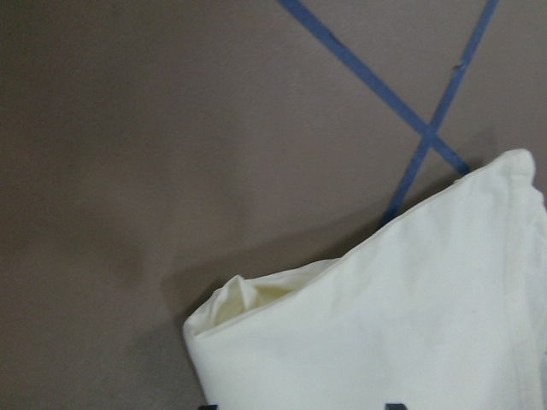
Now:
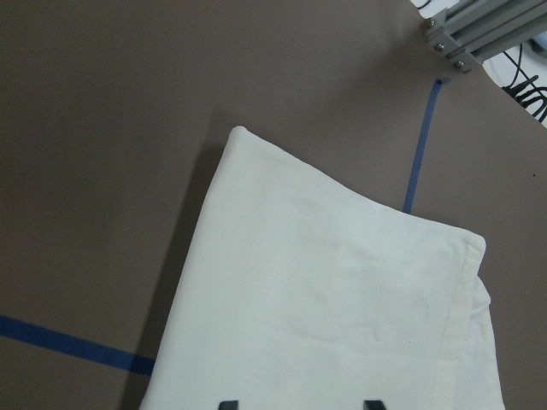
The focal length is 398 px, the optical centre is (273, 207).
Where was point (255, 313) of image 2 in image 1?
out of view
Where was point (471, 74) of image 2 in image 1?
out of view
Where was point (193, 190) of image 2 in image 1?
out of view
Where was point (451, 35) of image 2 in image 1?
out of view
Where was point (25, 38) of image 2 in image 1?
out of view
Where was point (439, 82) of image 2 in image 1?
out of view
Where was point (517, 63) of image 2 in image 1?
out of view
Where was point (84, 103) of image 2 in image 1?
out of view
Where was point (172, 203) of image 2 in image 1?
out of view
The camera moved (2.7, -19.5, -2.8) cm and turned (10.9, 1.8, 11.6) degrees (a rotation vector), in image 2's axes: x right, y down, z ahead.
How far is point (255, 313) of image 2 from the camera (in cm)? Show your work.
In image 1: out of view, so can't triangulate
Depth by eye ≈ 28.7 cm
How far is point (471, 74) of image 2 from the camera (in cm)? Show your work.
In image 1: out of view, so can't triangulate
Depth by eye ≈ 45.7 cm
